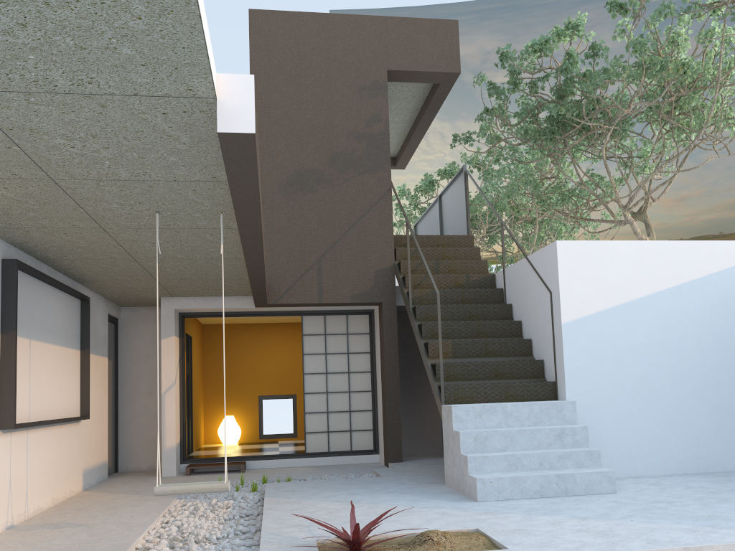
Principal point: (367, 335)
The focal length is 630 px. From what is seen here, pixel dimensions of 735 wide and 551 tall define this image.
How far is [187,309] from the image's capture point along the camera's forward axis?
7931 mm

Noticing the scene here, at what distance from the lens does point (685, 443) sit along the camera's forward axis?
601cm

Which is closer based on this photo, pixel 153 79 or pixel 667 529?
pixel 153 79

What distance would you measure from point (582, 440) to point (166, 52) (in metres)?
4.55

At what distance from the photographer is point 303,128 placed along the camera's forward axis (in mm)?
7956

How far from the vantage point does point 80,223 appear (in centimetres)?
444

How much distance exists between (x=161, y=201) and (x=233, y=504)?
2880 mm

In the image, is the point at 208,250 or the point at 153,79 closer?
the point at 153,79

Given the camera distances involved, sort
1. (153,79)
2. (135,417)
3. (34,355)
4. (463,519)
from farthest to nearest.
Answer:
(135,417)
(34,355)
(463,519)
(153,79)

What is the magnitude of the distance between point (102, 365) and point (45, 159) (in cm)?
472

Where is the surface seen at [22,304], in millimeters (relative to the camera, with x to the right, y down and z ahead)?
(-2787, -249, 5121)

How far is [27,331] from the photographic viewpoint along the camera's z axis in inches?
205

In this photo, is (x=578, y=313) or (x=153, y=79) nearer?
(x=153, y=79)

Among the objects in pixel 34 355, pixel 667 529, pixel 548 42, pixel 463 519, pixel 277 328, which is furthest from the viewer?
pixel 277 328

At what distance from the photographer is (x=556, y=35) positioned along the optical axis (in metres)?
8.10

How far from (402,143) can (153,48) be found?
9.27 meters

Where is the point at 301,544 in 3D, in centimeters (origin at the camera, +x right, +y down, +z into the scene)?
(-39, 123, 373)

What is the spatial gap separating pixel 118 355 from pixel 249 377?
287 centimetres

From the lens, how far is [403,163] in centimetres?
1163

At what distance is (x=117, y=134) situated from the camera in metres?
2.97

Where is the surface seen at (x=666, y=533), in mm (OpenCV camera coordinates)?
(1737, 1151, 3681)

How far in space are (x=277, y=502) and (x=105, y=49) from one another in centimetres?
380

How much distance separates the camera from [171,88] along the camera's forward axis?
2.55 metres
